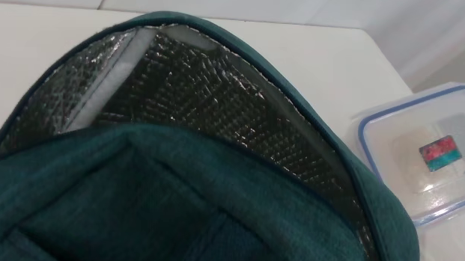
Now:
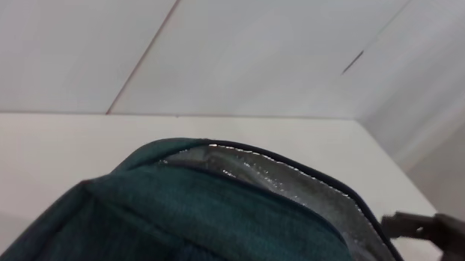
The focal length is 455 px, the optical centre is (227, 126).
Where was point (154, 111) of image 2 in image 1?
[148, 9]
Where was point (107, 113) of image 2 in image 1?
[98, 8]
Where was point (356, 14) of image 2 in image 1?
out of view
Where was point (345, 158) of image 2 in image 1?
[346, 68]
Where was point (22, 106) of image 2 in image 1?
out of view
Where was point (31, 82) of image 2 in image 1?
out of view
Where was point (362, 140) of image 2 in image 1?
[366, 52]
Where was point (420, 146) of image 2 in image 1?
[429, 62]
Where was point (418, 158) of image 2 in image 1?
[425, 74]
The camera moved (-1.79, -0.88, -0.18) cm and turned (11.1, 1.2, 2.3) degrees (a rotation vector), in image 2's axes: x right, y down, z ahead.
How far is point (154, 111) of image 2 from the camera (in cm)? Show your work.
In image 1: (148, 9)
Lens distortion: small
Corrected for the turn = (148, 9) rotated by (-11.1, -1.2, -2.3) degrees = (138, 103)
Disparity in x = 138 - 154 = -16 px
Pixels from centre = 138 - 227 = -89 px
Depth = (focal length × move right - pixels from centre × move ahead) / disparity = (455 × (-1.79) - (-89) × (-0.18)) / (-16) = (-814.45 - 16.02) / (-16) = -830.47 / (-16) = 51.9 cm
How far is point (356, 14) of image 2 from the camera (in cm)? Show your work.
In image 1: out of view, so can't triangulate
Depth ≈ 57.6 cm
